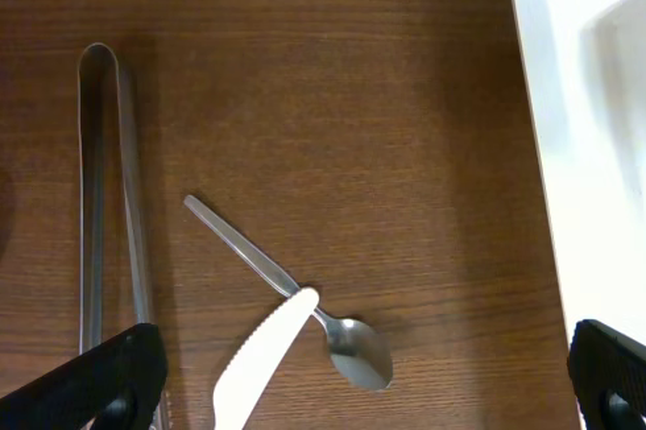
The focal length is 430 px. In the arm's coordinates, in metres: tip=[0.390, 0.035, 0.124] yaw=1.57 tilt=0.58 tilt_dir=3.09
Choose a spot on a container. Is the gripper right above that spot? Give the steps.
Container: at (645, 153)
Where the gripper would land: (359, 287)
Error right in the picture ≈ 0.156 m
Error up in the picture ≈ 0.073 m
Picture right, in the arm's axes = (cos(yaw), sin(yaw)) = (cos(1.57), sin(1.57)) = (0.001, 1.000)
Picture up, in the arm's axes = (-sin(yaw), cos(yaw)) = (-1.000, 0.001)
Move = error right * picture right + error up * picture up = 0.156 * (0.001, 1.000) + 0.073 * (-1.000, 0.001) = (-0.073, 0.156) m
Goal = tip + move = (0.390, 0.035) + (-0.073, 0.156) = (0.317, 0.191) m
Length of the move = sqrt((-0.073)^2 + 0.156^2) = 0.172 m
Lined up (within 0.02 m)? 0.172 >= 0.02, so no
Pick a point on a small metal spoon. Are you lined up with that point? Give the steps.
Small metal spoon: at (342, 343)
Where the gripper would land: (359, 287)
Error right in the picture ≈ -0.009 m
Error up in the picture ≈ -0.028 m
Picture right, in the arm's axes = (cos(yaw), sin(yaw)) = (cos(1.57), sin(1.57)) = (0.001, 1.000)
Picture up, in the arm's axes = (-sin(yaw), cos(yaw)) = (-1.000, 0.001)
Move = error right * picture right + error up * picture up = -0.009 * (0.001, 1.000) + (-0.028) * (-1.000, 0.001) = (0.028, -0.009) m
Goal = tip + move = (0.390, 0.035) + (0.028, -0.009) = (0.418, 0.026) m
Length of the move = sqrt(0.028^2 + (-0.009)^2) = 0.029 m
Lined up (within 0.02 m)? 0.029 >= 0.02, so no
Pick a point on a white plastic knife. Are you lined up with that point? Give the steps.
White plastic knife: at (257, 371)
Where the gripper would land: (359, 287)
Error right in the picture ≈ -0.052 m
Error up in the picture ≈ -0.043 m
Picture right, in the arm's axes = (cos(yaw), sin(yaw)) = (cos(1.57), sin(1.57)) = (0.001, 1.000)
Picture up, in the arm's axes = (-sin(yaw), cos(yaw)) = (-1.000, 0.001)
Move = error right * picture right + error up * picture up = -0.052 * (0.001, 1.000) + (-0.043) * (-1.000, 0.001) = (0.043, -0.052) m
Goal = tip + move = (0.390, 0.035) + (0.043, -0.052) = (0.433, -0.017) m
Length of the move = sqrt(0.043^2 + (-0.052)^2) = 0.067 m
Lined up (within 0.02 m)? 0.067 >= 0.02, so no
